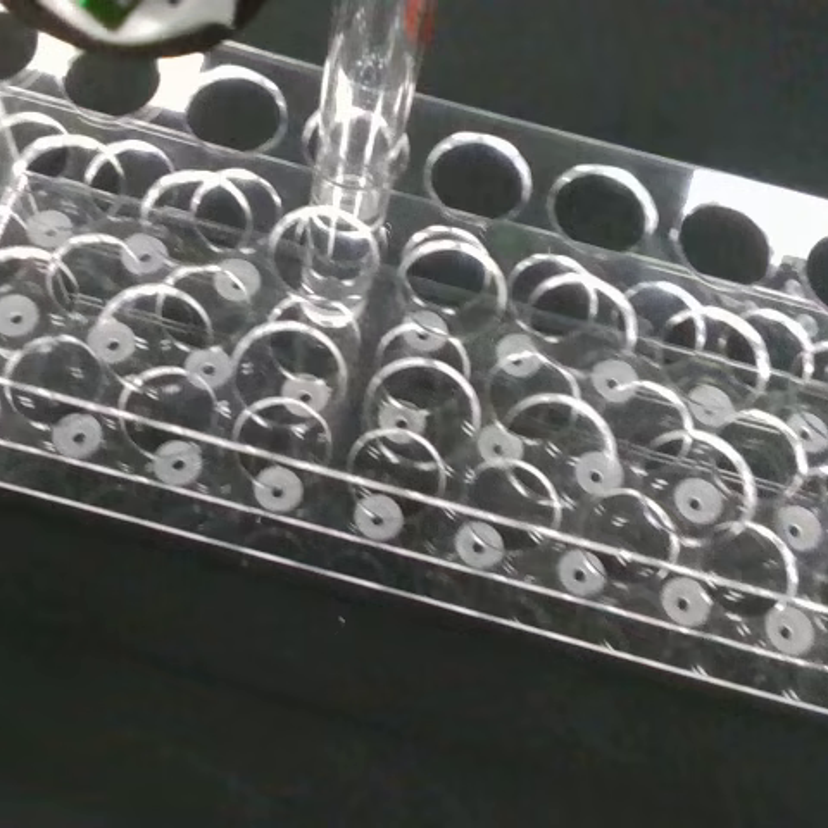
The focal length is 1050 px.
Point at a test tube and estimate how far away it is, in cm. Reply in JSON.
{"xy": [380, 35], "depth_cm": 16.8}
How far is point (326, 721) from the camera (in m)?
0.228
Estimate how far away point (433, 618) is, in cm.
23.8
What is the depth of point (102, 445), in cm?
24.1
